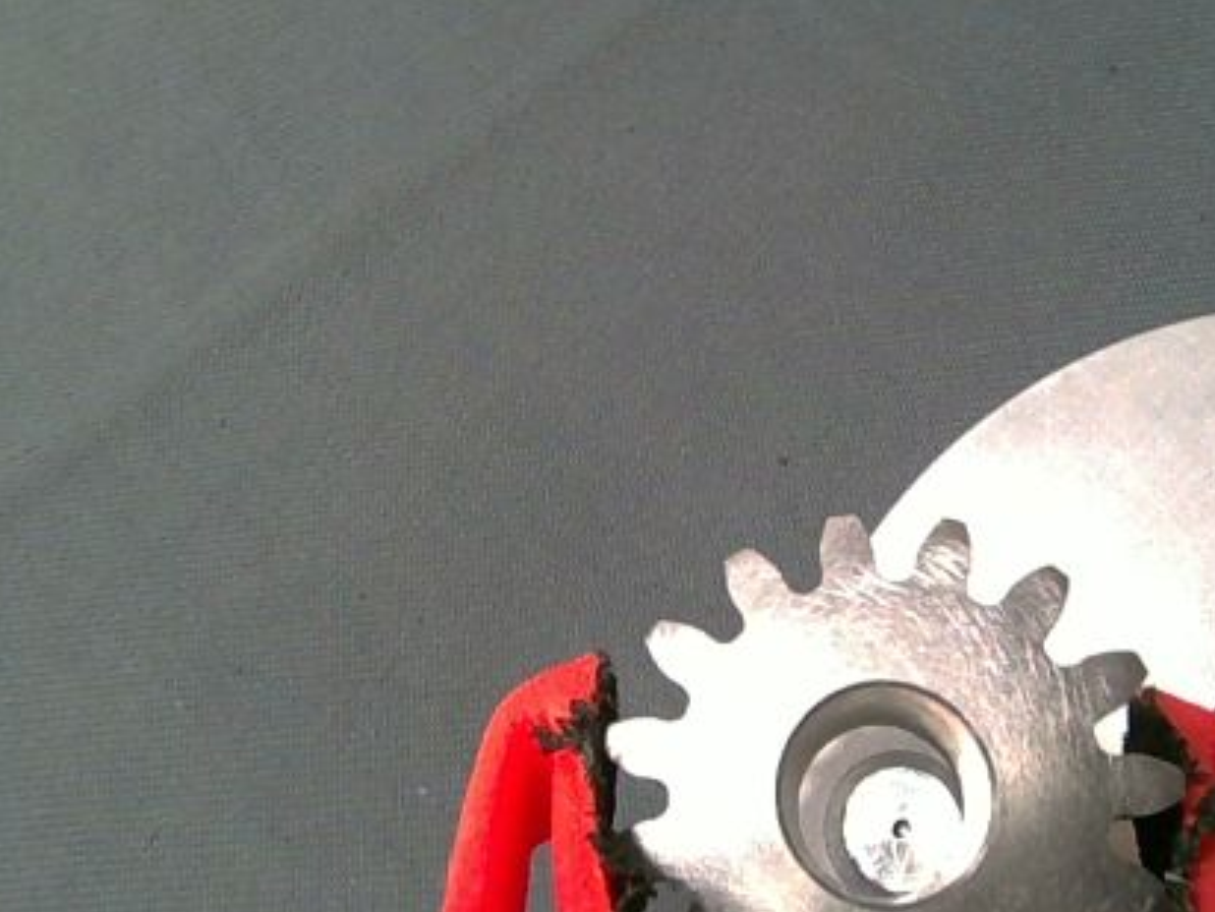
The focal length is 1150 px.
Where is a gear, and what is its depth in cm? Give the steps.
Location: (883, 765)
Endpoints: (643, 855), (1179, 771)
Size in the image = sqrt((1179 - 643)^2 + (855 - 771)^2) = 543 px
Real size ≈ 3.8 cm
Distance = focal length * real size / size in the image = 1150 * 3.8 / 543 = 8.0 cm
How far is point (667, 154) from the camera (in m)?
0.164
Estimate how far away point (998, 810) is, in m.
0.079
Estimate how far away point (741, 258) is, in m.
0.157
